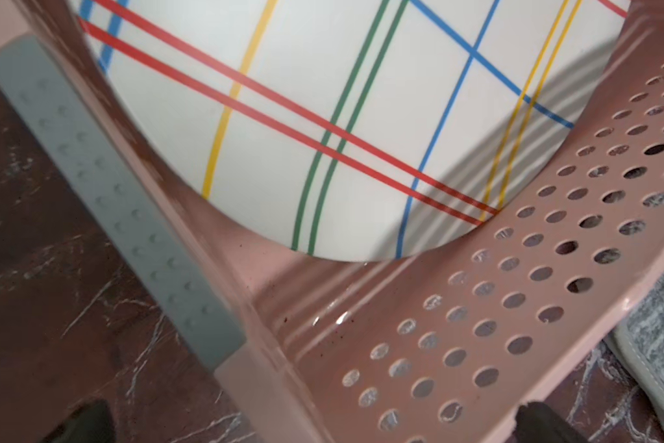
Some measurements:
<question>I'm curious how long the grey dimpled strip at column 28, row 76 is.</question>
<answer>roughly 80 mm</answer>
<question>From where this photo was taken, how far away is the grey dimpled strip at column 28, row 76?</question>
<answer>roughly 94 mm</answer>
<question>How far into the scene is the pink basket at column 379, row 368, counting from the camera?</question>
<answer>roughly 169 mm</answer>
